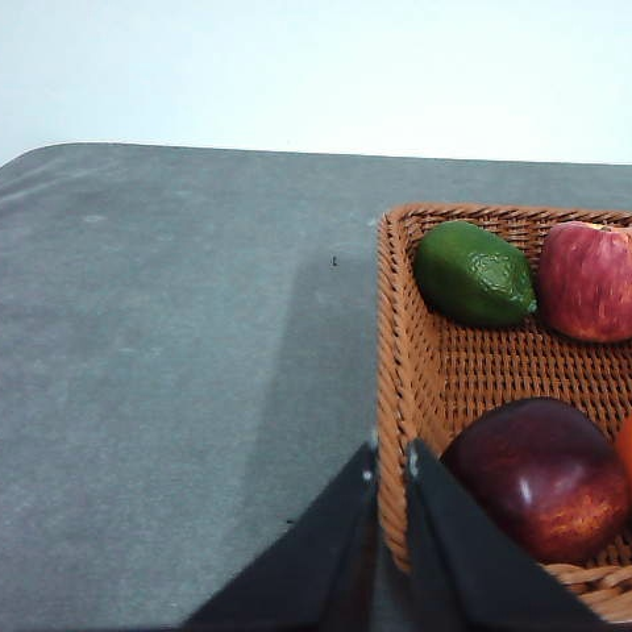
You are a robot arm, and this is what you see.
If a robot sorting these two by position mixed up its rule and ordered them right-to-left instead of left-to-right, which comes first, the apple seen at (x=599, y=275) or the green fruit seen at (x=474, y=277)?
the apple

Suppose the apple slid a tiny bit left within the picture. Would its on-screen distance from the green fruit seen at (x=474, y=277) grow?
no

Which side of the basket seen at (x=444, y=371) would you tap to send it away from the middle of the picture, left or right?
left

